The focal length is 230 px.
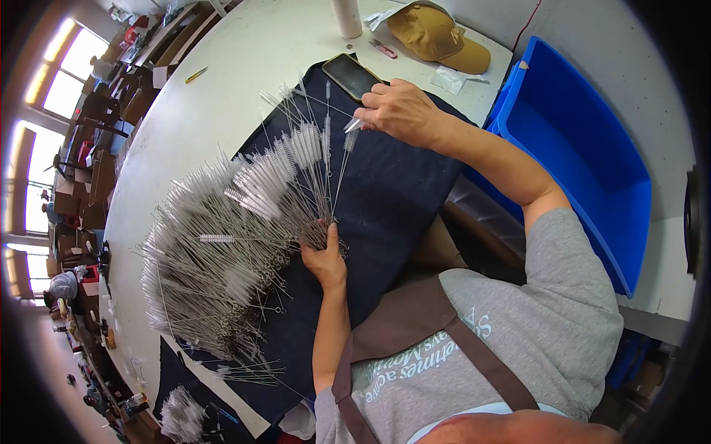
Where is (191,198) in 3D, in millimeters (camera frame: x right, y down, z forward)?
(-305, -43, 340)

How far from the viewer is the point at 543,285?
172 mm

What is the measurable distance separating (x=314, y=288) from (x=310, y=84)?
1.566ft

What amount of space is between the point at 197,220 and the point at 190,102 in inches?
20.60

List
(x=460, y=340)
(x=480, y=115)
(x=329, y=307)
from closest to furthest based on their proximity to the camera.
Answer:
1. (x=460, y=340)
2. (x=329, y=307)
3. (x=480, y=115)

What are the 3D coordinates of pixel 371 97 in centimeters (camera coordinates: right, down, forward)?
(2.0, -16.1, 26.3)

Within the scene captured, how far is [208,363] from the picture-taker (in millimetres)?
445

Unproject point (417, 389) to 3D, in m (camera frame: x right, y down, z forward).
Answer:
(0.059, 0.163, 0.170)

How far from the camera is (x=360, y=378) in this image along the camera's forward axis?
235mm

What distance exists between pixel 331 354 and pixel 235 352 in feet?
0.989

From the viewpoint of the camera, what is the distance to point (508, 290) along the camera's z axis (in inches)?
7.85

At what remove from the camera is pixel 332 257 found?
0.370m

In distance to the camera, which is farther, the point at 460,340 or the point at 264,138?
the point at 264,138

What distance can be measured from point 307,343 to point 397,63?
691 millimetres

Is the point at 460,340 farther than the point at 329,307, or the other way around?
the point at 329,307

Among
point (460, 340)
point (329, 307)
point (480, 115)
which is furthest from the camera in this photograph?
point (480, 115)

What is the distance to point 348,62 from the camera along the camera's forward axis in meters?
0.463

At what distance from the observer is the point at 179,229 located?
343 mm

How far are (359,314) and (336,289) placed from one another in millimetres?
131

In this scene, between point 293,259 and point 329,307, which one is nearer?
point 329,307

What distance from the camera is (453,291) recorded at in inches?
10.53

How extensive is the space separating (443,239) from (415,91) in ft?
1.230

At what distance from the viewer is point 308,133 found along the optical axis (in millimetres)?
472
